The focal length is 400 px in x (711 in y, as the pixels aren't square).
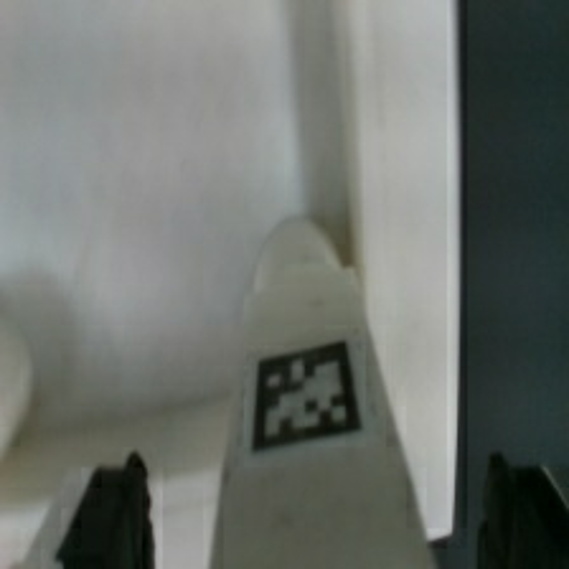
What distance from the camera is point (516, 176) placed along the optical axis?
0.14 meters

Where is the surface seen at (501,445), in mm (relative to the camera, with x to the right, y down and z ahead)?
(87, 38, 164)

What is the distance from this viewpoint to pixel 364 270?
0.12 m

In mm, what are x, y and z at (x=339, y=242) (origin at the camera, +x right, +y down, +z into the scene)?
(18, -7, 142)

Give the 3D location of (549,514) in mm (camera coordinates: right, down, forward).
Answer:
(46, 23, 71)

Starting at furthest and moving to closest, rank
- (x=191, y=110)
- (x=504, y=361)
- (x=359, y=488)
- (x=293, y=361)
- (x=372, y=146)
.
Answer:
(x=504, y=361)
(x=191, y=110)
(x=372, y=146)
(x=293, y=361)
(x=359, y=488)

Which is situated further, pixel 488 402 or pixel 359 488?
pixel 488 402

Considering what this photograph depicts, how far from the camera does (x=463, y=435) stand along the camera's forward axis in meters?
0.16

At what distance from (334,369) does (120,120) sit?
0.295ft

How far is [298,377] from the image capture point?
86 mm

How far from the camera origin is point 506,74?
135mm

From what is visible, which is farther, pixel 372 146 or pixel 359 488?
pixel 372 146

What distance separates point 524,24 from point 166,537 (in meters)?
0.15

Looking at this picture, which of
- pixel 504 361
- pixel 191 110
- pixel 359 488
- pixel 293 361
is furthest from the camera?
pixel 504 361

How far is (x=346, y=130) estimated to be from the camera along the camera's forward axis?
13.5cm

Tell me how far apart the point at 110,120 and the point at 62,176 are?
0.067ft

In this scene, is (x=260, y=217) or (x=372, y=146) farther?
(x=260, y=217)

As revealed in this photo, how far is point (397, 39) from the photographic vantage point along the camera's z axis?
105mm

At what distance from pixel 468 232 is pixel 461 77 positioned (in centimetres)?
3.1

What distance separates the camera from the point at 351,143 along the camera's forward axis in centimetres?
13.5

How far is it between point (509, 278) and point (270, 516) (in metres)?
0.12

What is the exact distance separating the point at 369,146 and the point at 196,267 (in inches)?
2.63

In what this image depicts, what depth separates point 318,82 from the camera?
0.13m
